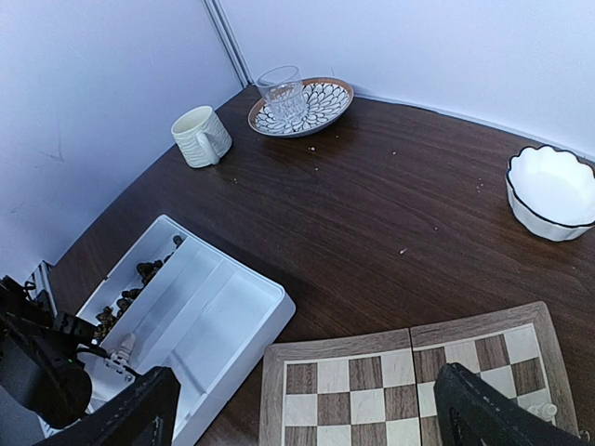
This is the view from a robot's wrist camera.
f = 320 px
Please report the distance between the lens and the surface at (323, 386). 258 millimeters.
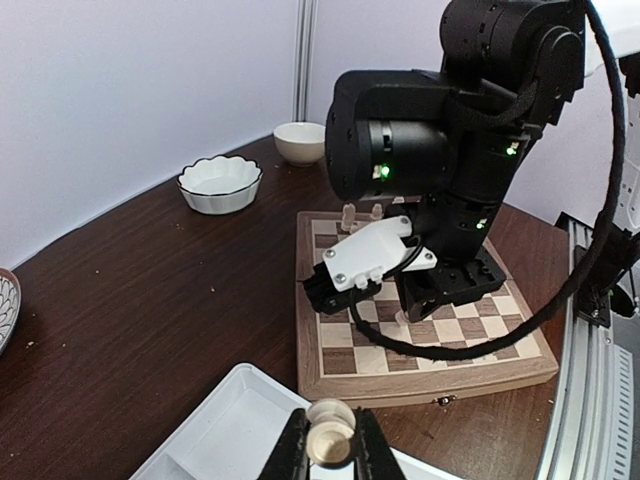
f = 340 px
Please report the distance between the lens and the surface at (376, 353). 314 millimeters.
